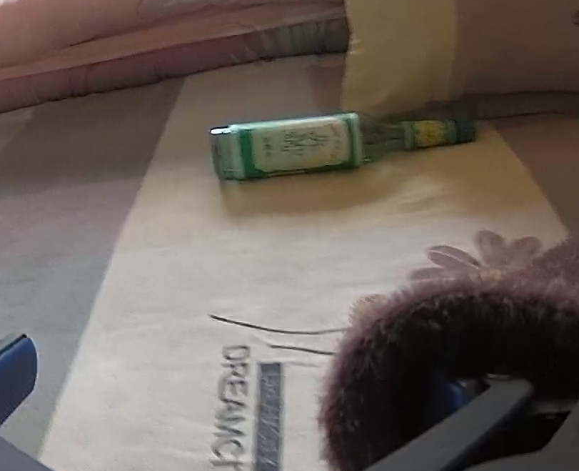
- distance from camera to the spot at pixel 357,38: 494 mm
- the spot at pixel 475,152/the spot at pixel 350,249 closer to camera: The spot at pixel 350,249
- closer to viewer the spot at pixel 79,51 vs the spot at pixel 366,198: The spot at pixel 366,198
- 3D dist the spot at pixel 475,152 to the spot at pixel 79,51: 547 mm
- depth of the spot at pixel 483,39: 446 mm
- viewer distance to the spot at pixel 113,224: 437 mm
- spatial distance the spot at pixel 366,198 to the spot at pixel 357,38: 176 mm
